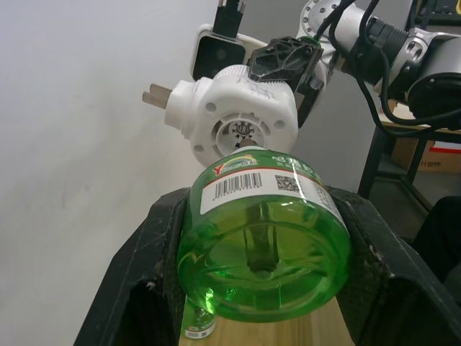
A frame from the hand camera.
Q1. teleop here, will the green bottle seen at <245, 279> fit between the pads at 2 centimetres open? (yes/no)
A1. No

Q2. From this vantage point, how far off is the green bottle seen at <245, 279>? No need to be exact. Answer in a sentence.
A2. It's 7 centimetres away.

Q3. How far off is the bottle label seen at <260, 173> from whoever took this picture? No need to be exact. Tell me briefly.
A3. Roughly 7 centimetres.

